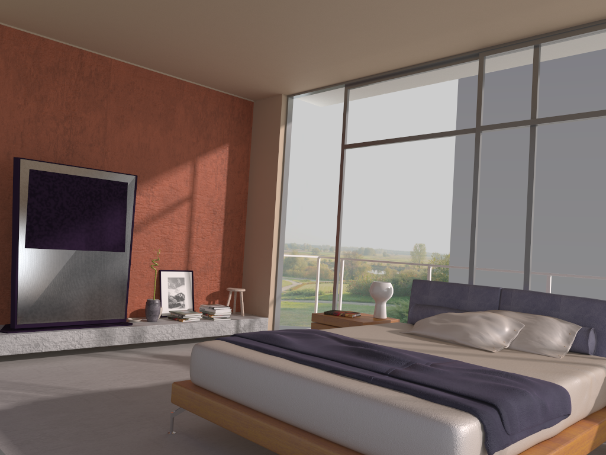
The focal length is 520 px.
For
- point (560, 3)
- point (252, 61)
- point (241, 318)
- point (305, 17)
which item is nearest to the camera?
point (560, 3)

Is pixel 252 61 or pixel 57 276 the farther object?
pixel 252 61

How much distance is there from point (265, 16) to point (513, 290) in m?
3.09

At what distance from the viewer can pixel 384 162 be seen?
2424 cm

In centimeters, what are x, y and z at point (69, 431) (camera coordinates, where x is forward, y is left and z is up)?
(315, 140, -122)

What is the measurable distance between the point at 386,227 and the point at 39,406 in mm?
21368

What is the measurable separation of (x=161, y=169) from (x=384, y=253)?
18747mm

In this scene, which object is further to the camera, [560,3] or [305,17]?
[305,17]

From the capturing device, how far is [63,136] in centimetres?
544

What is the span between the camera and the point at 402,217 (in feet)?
79.5

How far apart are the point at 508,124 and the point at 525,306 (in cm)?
168

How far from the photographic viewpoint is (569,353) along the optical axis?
361cm

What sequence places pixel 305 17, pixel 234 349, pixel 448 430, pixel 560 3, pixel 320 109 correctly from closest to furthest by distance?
pixel 448 430 → pixel 234 349 → pixel 560 3 → pixel 305 17 → pixel 320 109

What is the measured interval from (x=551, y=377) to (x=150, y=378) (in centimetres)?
314

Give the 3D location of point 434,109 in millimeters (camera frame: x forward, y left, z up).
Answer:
(24532, -6127, 5491)

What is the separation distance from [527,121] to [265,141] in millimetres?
3435

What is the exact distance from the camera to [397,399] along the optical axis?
222 centimetres

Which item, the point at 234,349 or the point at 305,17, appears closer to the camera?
the point at 234,349

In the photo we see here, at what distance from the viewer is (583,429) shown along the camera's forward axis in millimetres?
2791

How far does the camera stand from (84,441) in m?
3.01

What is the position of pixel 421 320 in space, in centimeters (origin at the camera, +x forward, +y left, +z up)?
(408, -92, -72)

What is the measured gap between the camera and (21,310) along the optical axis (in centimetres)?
475

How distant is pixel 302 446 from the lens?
95.3 inches
